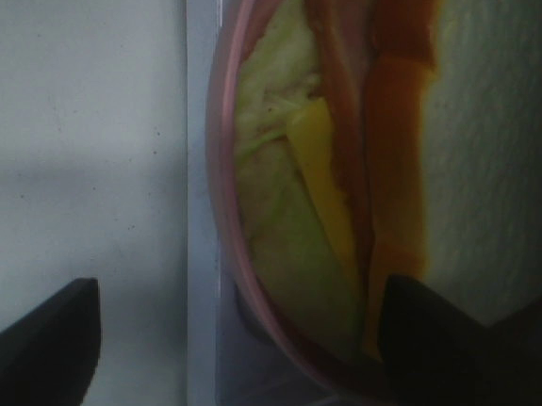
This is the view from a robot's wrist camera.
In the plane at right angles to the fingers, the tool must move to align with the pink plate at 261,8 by 1 cm right and 7 cm up.
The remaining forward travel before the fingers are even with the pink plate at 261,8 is 6 cm.
